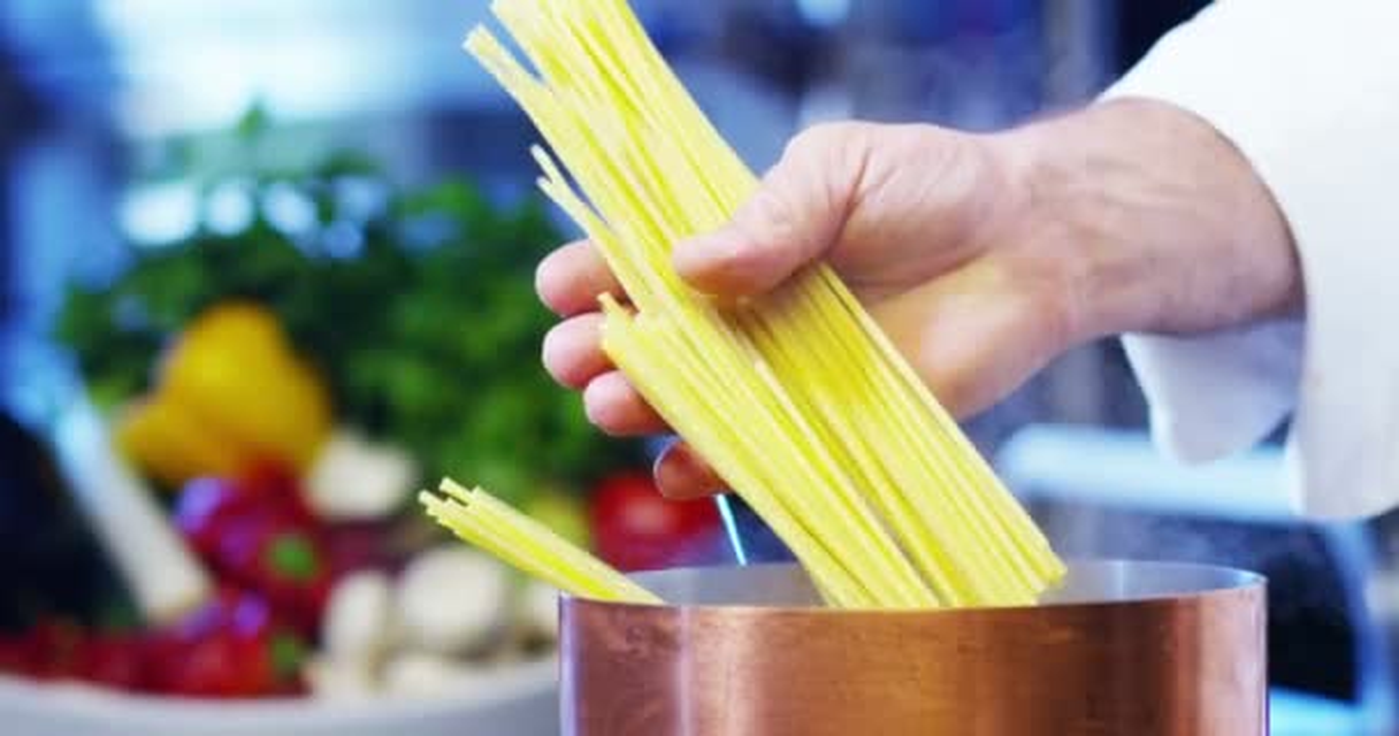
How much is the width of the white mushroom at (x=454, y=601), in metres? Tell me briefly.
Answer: Edge to edge, the white mushroom at (x=454, y=601) spans 0.04 m.
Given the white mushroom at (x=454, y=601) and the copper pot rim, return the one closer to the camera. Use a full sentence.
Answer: For the white mushroom at (x=454, y=601) versus the copper pot rim, closer to the camera is the copper pot rim.
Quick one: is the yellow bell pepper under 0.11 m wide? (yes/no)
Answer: yes
